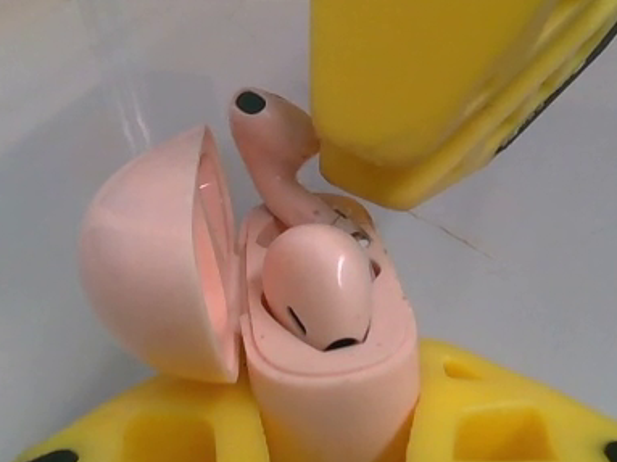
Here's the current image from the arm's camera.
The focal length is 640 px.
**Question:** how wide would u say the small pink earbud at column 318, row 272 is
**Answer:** 13mm

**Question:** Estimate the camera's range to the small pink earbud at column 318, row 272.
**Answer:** 71mm

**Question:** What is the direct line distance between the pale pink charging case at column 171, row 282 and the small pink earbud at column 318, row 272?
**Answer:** 16mm

